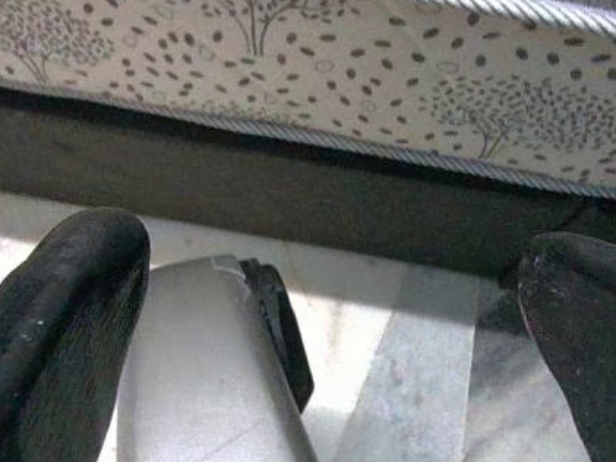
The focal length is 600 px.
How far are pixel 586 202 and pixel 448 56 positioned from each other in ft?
0.557

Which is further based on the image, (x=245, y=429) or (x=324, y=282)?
(x=324, y=282)

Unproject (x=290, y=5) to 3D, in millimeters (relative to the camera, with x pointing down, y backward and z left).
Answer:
(-104, -270, 8)

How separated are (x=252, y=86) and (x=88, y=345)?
0.284 m

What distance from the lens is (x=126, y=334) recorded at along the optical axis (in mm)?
89

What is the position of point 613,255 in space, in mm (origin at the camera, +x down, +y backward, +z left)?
(3, -82, -42)

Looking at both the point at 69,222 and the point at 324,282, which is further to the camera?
the point at 324,282

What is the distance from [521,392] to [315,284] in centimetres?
20.9

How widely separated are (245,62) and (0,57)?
0.162 m

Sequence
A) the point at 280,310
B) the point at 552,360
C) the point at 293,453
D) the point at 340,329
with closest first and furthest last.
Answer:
the point at 552,360
the point at 293,453
the point at 280,310
the point at 340,329

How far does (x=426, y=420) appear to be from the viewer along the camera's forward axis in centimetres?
52.8

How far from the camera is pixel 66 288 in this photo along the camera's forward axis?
2.70 inches

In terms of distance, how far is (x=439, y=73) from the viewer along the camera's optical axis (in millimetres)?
295

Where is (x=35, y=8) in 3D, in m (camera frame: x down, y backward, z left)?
(-0.117, -0.306, 0.143)

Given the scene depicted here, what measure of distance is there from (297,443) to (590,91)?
22.3cm

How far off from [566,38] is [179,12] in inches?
7.10

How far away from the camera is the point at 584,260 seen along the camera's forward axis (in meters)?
0.085

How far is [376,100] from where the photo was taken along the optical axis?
1.071 ft

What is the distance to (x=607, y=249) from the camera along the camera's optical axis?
0.282 ft

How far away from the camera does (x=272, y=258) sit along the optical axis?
563mm

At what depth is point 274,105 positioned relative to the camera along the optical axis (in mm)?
353

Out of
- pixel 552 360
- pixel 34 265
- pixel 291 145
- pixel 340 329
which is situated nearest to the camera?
pixel 34 265

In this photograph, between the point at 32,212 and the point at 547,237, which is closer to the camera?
the point at 547,237
